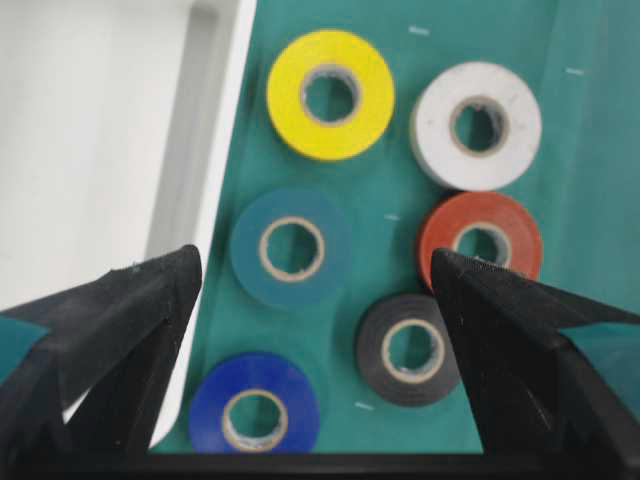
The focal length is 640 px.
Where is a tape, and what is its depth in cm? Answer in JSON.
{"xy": [336, 54], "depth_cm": 37.5}
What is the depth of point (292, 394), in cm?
37.2
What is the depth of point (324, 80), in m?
0.39
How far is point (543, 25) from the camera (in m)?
0.40
